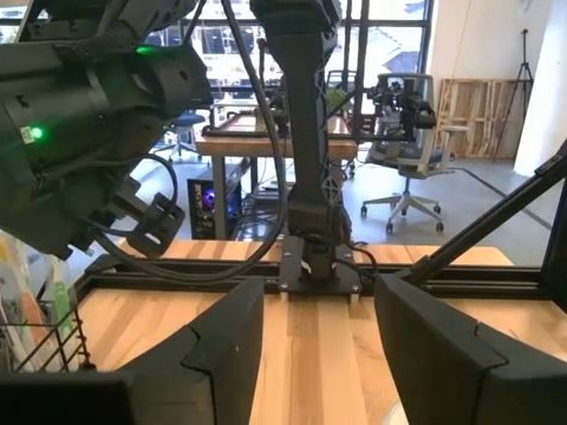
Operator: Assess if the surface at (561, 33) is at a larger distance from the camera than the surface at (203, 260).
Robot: Yes
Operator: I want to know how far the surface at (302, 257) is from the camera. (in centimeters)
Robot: 59.9 cm
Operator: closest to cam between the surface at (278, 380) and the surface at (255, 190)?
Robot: The surface at (278, 380)
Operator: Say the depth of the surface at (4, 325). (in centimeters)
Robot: 36.3 cm
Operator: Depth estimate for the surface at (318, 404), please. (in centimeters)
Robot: 40.1 cm
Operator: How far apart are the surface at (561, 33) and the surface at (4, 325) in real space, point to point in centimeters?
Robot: 470.0 cm
